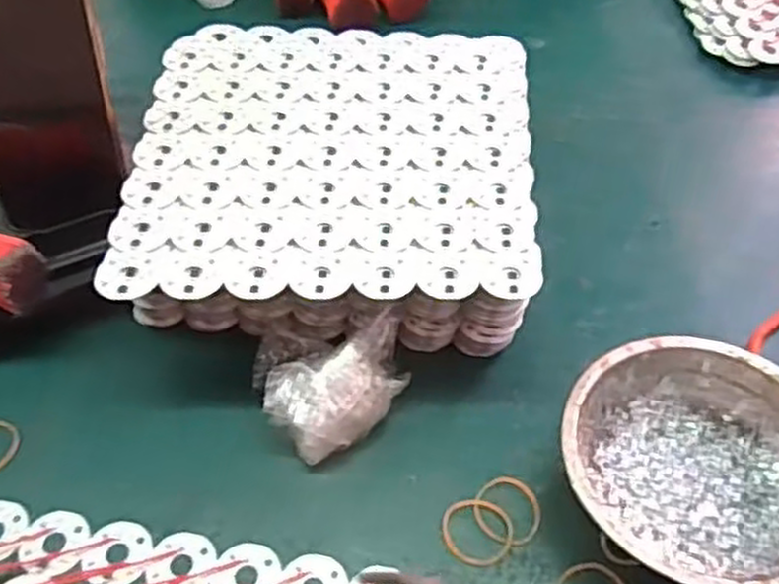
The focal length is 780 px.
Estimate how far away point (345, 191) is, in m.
0.432
